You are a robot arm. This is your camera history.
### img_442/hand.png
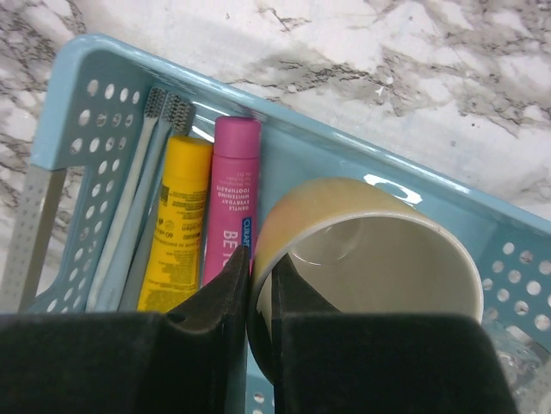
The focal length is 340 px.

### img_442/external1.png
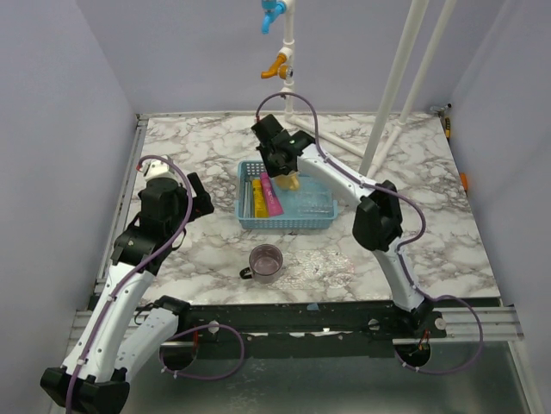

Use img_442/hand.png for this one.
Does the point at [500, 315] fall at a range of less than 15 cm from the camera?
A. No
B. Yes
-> A. No
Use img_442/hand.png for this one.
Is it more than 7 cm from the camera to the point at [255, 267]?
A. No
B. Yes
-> B. Yes
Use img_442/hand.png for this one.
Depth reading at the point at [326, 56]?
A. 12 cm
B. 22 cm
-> B. 22 cm
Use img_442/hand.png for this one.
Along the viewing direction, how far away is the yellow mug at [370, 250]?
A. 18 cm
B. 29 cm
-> A. 18 cm
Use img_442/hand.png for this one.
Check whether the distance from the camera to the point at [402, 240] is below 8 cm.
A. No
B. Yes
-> A. No
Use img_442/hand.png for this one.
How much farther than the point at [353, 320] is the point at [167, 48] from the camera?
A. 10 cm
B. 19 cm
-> B. 19 cm
